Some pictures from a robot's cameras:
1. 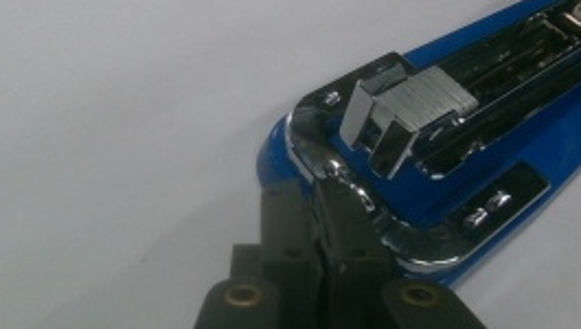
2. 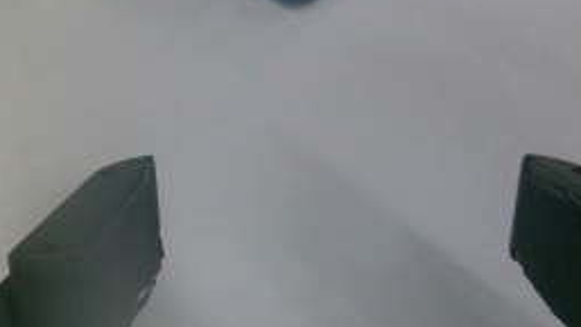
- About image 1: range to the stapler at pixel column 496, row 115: 110 millimeters
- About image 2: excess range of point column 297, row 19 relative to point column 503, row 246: 51 millimeters
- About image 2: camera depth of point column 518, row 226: 93 millimeters
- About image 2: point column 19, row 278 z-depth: 63 millimeters
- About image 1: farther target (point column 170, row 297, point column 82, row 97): Point column 82, row 97
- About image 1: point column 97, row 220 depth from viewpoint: 108 millimeters
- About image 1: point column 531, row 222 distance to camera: 128 millimeters
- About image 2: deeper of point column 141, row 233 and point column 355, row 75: Point column 355, row 75
